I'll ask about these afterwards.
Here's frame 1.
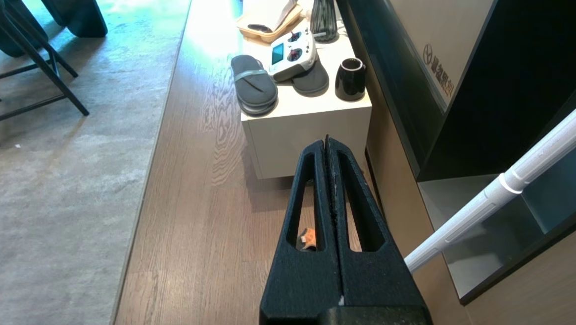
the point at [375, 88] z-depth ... 102.8 cm
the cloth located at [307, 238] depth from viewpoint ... 109.6 cm
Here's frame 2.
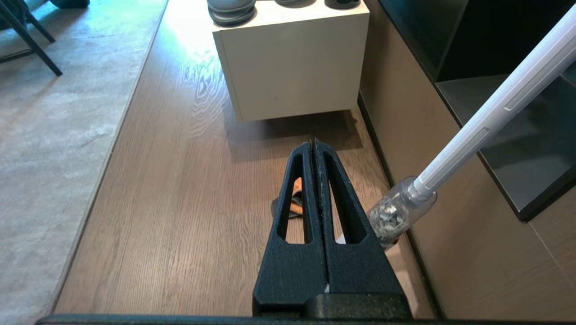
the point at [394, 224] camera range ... 47.6 cm
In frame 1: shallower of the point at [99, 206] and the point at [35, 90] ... the point at [99, 206]
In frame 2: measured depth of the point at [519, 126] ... 44.0 cm
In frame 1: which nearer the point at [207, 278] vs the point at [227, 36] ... the point at [207, 278]
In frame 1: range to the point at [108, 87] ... 169.0 cm
